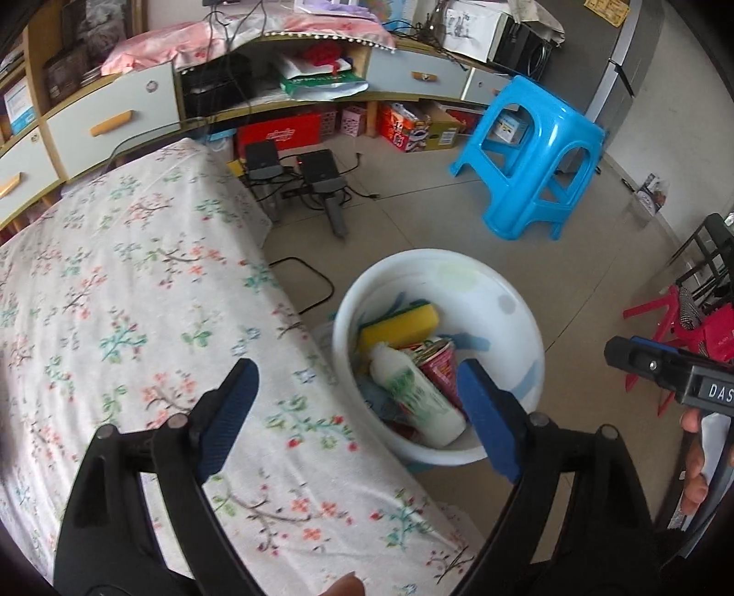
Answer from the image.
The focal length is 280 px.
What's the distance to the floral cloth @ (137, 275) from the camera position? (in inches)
Around 7 in.
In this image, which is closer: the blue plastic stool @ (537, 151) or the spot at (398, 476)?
The spot at (398, 476) is closest.
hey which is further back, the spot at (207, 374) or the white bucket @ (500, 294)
The white bucket @ (500, 294) is the farther one.
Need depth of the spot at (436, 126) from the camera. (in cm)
The spot at (436, 126) sits about 91 cm away.
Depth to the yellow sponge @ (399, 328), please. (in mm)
About 289 mm.
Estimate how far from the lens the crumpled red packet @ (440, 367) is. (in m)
Somewhere near 0.25 m.
